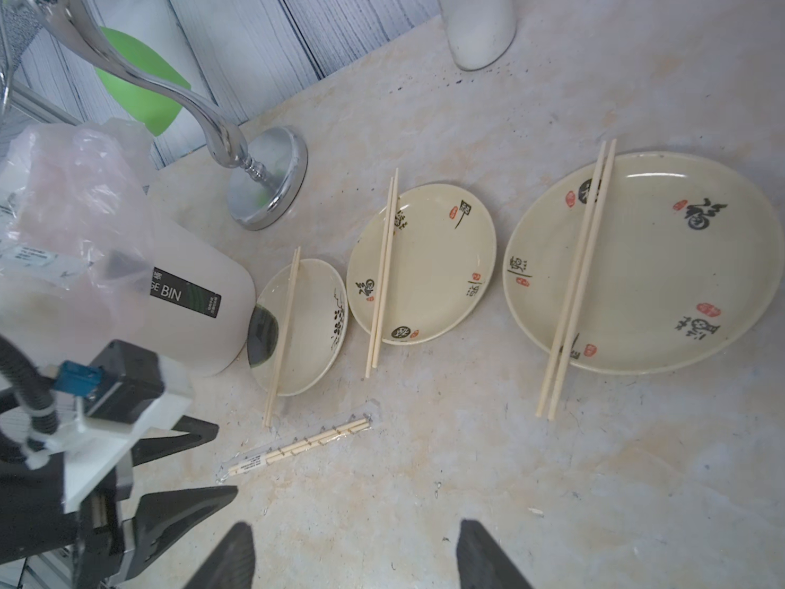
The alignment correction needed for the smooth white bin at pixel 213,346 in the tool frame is 176 mm left and 124 mm down.
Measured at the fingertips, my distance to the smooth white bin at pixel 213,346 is 377 mm.
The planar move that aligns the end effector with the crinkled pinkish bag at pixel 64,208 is 224 mm left and 42 mm up.
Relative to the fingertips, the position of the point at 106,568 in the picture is lower.
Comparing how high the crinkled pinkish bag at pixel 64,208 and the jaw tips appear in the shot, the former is higher.
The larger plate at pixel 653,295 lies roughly 253 mm from the fingertips.
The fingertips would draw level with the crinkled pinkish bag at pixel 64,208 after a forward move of 214 mm.
